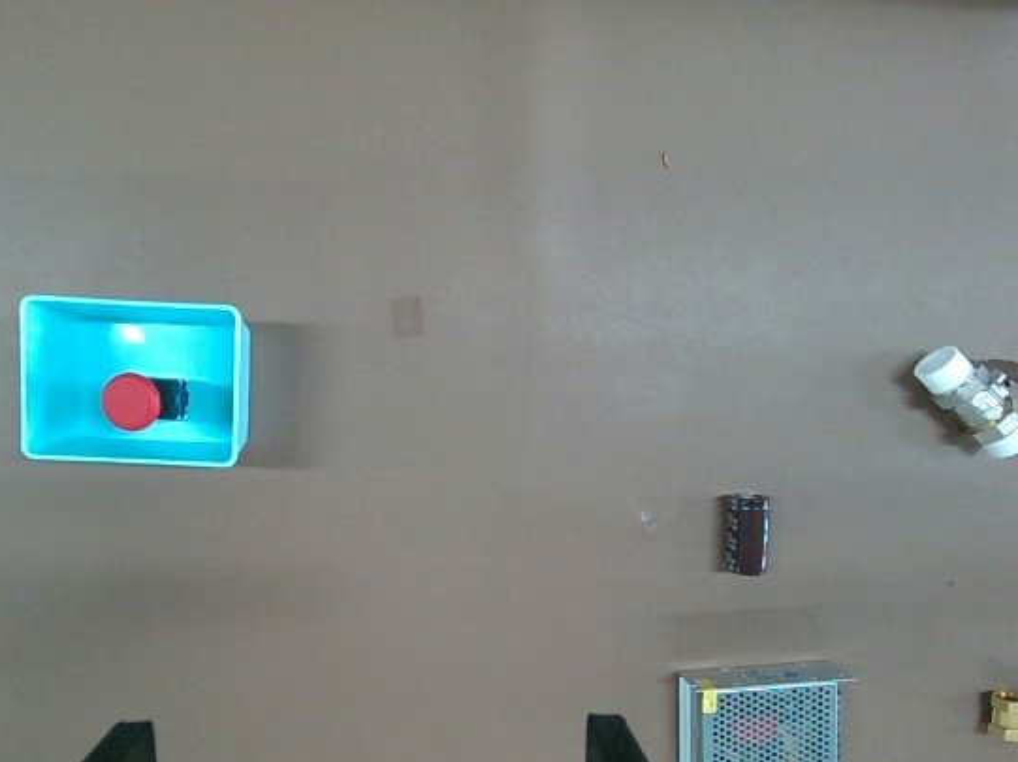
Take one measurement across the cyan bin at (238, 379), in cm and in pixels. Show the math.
Physical size ≈ 14.9 cm
Opposite edges: (22, 377), (249, 387)
Size in pixels = √((249 − 22)² + (387 − 377)²) = 227 px
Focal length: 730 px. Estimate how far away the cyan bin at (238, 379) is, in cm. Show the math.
Distance from the camera = focal length × physical size / size in pixels = 730 × 14.9 / 227 = 47.9 cm
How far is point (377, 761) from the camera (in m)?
0.595
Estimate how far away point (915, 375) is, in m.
0.579
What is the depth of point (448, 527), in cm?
57.6
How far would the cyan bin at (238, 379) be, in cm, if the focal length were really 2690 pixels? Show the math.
Distance from the camera = focal length × physical size / size in pixels = 2690 × 14.9 / 227 = 176.6 cm
